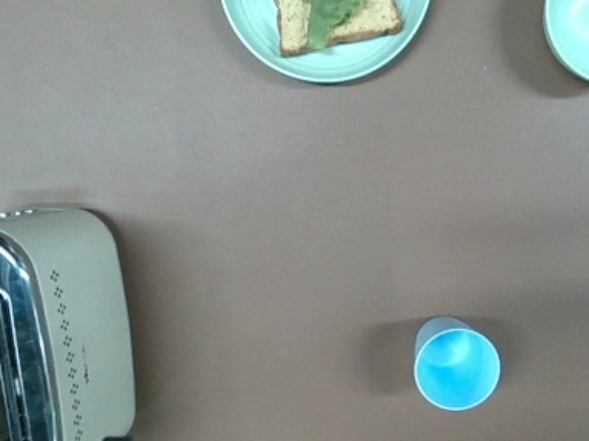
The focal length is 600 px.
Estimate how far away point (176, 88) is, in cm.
58.2
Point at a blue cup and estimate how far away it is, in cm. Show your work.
Position in the image: (455, 364)
Opposite edges: (456, 320), (456, 409)
Size in pixels = 409 − 320 = 89 px
True size ≈ 8.3 cm
Distance = focal length × true size / size in pixels = 600 × 8.3 / 89 = 56.0 cm
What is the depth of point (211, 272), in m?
0.610
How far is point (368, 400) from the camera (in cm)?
62.9
